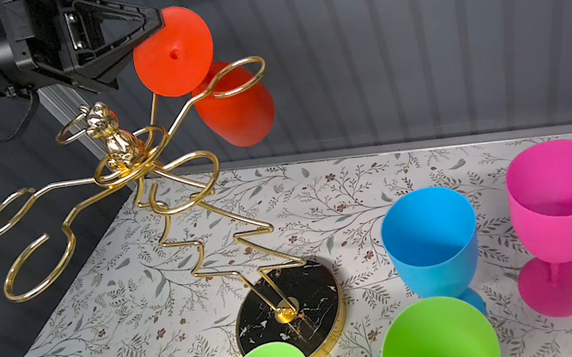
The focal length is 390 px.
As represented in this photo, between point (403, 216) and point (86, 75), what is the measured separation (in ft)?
1.010

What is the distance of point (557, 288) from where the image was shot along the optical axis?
0.373 m

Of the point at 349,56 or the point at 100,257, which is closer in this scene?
the point at 349,56

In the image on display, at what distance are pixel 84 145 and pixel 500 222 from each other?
85.8 centimetres

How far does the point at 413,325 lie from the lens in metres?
0.283

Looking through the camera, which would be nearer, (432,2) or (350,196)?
(432,2)

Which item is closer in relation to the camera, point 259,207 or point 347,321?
point 347,321

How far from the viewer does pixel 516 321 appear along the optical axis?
37.6 centimetres

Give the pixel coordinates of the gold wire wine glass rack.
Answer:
[183,227]

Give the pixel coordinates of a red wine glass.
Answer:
(236, 110)

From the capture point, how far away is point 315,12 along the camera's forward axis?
58.0 cm

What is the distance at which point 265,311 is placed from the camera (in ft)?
1.733

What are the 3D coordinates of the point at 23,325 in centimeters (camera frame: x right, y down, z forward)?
(-48.2, 26.6, 80.4)

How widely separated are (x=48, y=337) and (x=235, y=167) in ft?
1.415

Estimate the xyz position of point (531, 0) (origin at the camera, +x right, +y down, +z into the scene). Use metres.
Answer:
(0.300, -0.203, 0.455)

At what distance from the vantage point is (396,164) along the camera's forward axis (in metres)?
0.624

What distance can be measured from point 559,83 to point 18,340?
1.008m

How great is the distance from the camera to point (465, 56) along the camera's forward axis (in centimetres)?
53.5

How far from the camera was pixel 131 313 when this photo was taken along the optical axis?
0.683m
